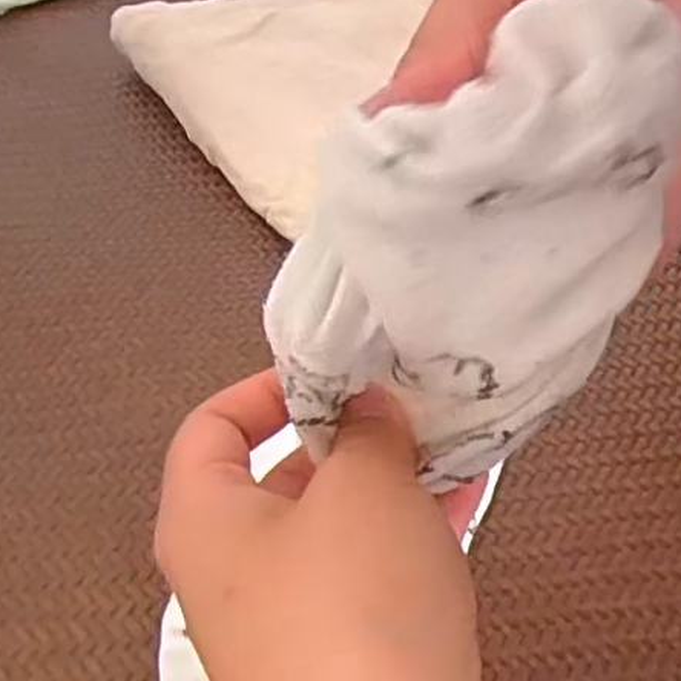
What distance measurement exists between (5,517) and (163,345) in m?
0.091

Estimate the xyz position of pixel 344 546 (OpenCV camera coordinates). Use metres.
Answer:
(0.001, 0.036, 0.155)

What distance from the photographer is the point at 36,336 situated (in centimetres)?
38.6

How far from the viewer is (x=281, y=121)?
1.451 feet

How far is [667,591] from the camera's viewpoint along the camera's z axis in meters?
0.287

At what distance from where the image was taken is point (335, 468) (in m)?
0.174

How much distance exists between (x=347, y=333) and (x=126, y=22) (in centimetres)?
39.3

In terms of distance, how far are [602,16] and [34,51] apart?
1.693ft

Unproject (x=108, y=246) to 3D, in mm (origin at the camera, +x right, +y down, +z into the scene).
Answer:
(-112, -46, 423)

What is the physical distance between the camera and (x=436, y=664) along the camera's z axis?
0.141 metres

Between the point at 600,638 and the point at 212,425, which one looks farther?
the point at 600,638

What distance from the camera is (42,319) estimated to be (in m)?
0.391

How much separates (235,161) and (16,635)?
0.778 ft

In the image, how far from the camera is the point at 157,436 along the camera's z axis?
0.342 m

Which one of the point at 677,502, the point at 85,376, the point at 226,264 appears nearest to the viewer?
the point at 677,502

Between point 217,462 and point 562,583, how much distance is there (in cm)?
14.7

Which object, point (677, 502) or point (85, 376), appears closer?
point (677, 502)

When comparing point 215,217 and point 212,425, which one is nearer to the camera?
point 212,425

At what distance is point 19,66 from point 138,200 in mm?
179

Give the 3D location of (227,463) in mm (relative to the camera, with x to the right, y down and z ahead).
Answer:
(-25, 28, 200)

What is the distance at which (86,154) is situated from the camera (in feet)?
1.572

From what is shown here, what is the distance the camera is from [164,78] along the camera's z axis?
18.50 inches

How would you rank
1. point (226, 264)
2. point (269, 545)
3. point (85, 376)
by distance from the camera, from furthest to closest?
point (226, 264) > point (85, 376) > point (269, 545)
